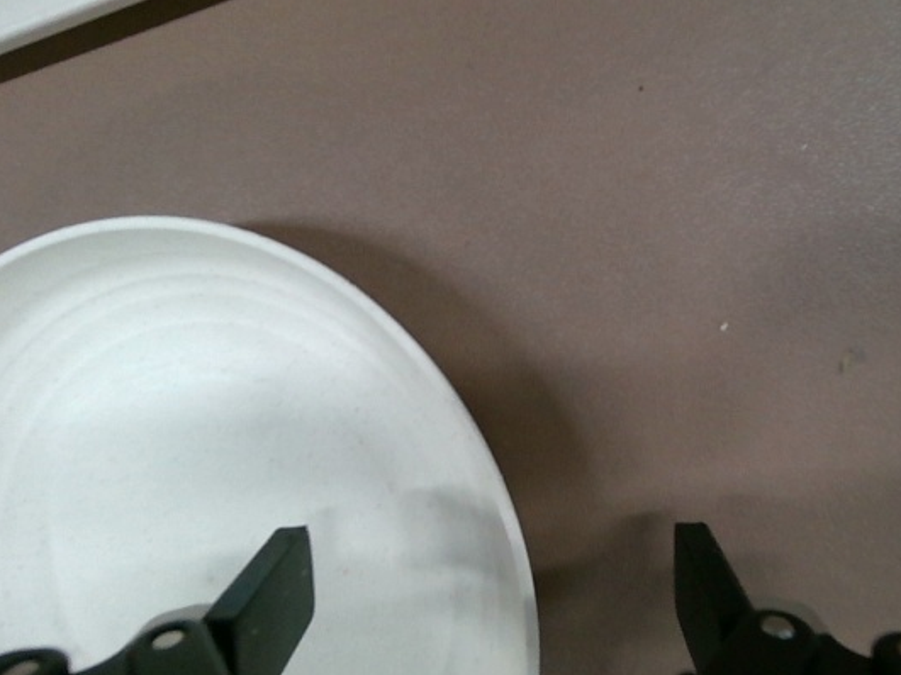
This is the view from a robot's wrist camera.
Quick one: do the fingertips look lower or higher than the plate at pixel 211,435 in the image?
lower
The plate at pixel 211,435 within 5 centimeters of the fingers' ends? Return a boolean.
false
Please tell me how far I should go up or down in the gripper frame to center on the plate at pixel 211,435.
up: 2.0 centimeters
